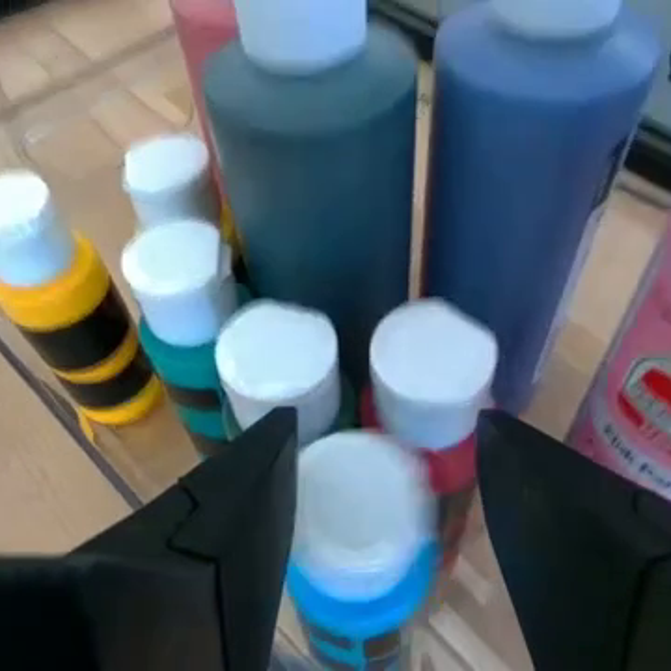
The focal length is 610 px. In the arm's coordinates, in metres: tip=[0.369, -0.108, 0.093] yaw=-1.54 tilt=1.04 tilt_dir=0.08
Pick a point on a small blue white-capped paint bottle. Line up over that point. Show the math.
Small blue white-capped paint bottle: pixel (353, 532)
Where the gripper would land: (396, 472)
Error right in the picture ≈ -0.009 m
Error up in the picture ≈ -0.012 m
Picture right, in the arm's axes = (cos(yaw), sin(yaw)) = (cos(-1.54), sin(-1.54)) = (0.031, -1.000)
Picture up, in the arm's axes = (-sin(yaw), cos(yaw)) = (1.000, 0.031)
Move = error right × picture right + error up × picture up = -0.009 × (0.031, -1.000) + (-0.012) × (1.000, 0.031) = (-0.012, 0.009) m
Target = tip + move = (0.369, -0.108) + (-0.012, 0.009) = (0.357, -0.099) m
Distance to move = √((-0.012)² + 0.009²) = 0.015 m
Lined up before moving (within 0.02 m)? 0.015 < 0.02, so yes
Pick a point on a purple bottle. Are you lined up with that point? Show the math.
Purple bottle: pixel (534, 133)
Where the gripper would land: (396, 472)
Error right in the picture ≈ 0.034 m
Error up in the picture ≈ 0.062 m
Picture right, in the arm's axes = (cos(yaw), sin(yaw)) = (cos(-1.54), sin(-1.54)) = (0.031, -1.000)
Picture up, in the arm's axes = (-sin(yaw), cos(yaw)) = (1.000, 0.031)
Move = error right × picture right + error up × picture up = 0.034 × (0.031, -1.000) + 0.062 × (1.000, 0.031) = (0.063, -0.032) m
Target = tip + move = (0.369, -0.108) + (0.063, -0.032) = (0.432, -0.140) m
Distance to move = √(0.063² + (-0.032)²) = 0.071 m
Lined up (within 0.02 m)? 0.071 ≥ 0.02, so no
